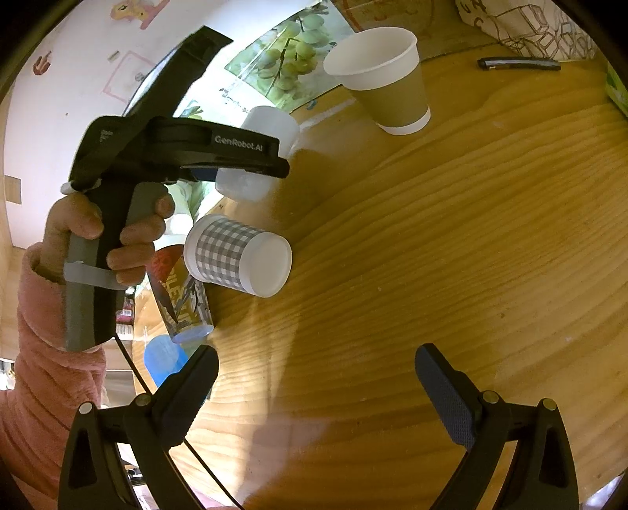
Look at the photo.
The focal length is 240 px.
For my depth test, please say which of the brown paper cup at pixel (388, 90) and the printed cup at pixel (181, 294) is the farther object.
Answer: The printed cup.
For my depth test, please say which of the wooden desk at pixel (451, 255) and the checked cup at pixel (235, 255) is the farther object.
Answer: The checked cup.
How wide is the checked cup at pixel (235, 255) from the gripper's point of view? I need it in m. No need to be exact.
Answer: 0.05 m.
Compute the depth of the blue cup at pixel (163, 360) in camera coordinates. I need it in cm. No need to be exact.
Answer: 25 cm.
